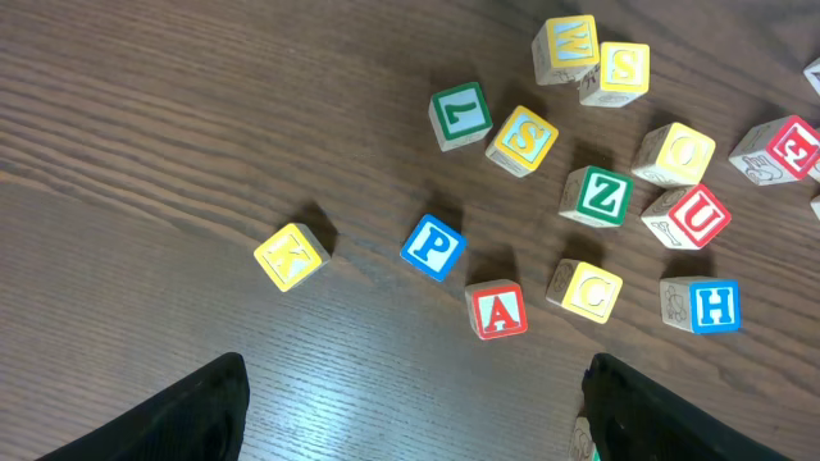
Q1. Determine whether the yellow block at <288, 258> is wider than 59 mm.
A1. Nope.

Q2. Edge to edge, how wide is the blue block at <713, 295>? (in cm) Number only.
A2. 3

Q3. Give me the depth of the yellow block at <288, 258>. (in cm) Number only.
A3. 24

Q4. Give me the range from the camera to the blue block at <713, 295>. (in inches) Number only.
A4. 10

